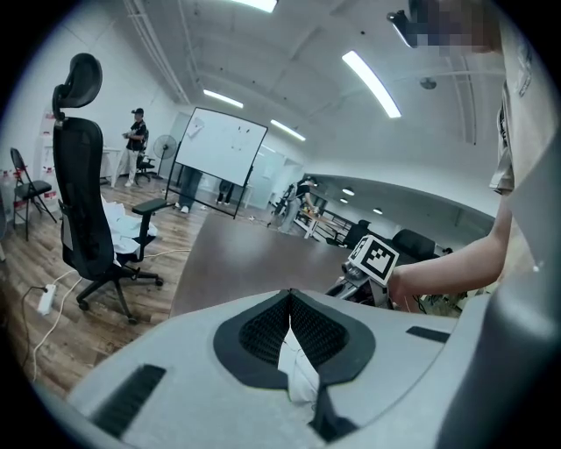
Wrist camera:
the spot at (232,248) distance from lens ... 16.3 in
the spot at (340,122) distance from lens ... 125.9 in
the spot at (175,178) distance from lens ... 142.6 in
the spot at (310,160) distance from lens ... 198.9 in
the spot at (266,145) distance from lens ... 173.6 in
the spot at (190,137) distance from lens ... 57.6 in
